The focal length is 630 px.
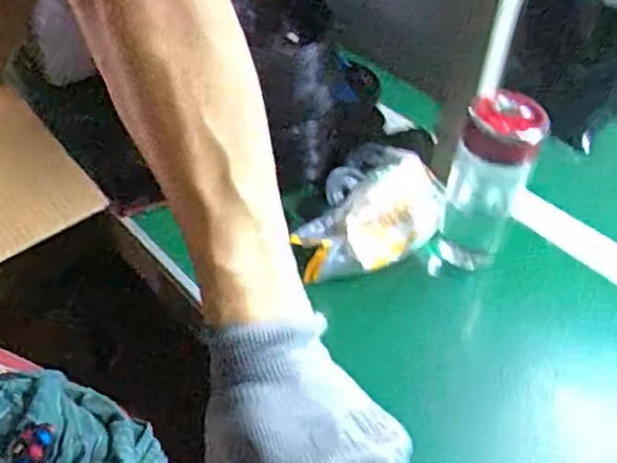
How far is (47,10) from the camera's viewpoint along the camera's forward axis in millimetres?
758

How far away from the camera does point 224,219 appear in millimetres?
279

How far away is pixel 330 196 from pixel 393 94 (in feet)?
0.739

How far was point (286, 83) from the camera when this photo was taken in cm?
62.5

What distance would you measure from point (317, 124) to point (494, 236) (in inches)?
8.59

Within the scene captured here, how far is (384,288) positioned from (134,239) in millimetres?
266

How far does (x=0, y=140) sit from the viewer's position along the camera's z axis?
702mm

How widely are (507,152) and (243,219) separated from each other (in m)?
0.351

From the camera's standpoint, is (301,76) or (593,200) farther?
(593,200)

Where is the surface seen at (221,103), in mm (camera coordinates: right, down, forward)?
(-38, -55, 273)

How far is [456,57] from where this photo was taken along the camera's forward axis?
2.608 ft

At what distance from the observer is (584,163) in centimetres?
88.0

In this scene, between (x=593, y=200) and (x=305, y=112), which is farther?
(x=593, y=200)

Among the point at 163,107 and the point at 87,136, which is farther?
the point at 87,136

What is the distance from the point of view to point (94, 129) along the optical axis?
0.894 meters

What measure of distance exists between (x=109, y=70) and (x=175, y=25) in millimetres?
46

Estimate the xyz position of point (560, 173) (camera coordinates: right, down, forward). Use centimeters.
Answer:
(35.6, -8.1, 88.7)

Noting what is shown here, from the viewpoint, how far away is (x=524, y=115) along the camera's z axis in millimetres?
550

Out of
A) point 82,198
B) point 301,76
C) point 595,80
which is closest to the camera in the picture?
point 301,76

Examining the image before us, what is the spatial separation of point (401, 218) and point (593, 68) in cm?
38.3

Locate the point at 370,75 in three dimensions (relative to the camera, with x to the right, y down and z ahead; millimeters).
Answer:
(81, -203, 815)

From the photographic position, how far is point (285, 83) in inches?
24.62

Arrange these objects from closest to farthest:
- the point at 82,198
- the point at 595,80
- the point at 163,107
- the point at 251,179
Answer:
the point at 163,107 → the point at 251,179 → the point at 82,198 → the point at 595,80
